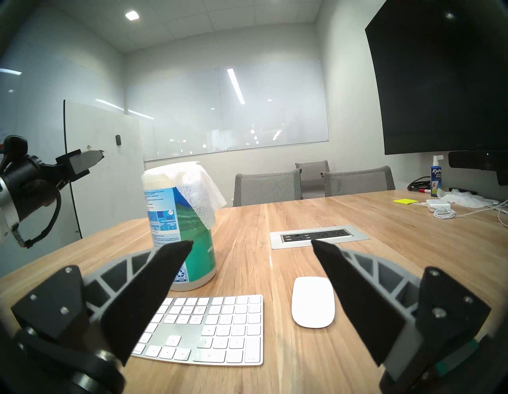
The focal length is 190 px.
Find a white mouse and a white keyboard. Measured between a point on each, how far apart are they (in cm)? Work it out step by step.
White mouse: at (313, 302), depth ≈ 24.6 cm
White keyboard: at (205, 330), depth ≈ 22.3 cm
Difference in the image plane ≈ 14.3 cm
Depth difference = 24.6 - 22.3 = 2.3 cm
Distance = √(difference in the image plane² + depth difference²) = √(14.3² + 2.3²) = 14.5 cm
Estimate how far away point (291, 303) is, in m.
0.270
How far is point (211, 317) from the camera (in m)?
0.245
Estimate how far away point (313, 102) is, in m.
2.596
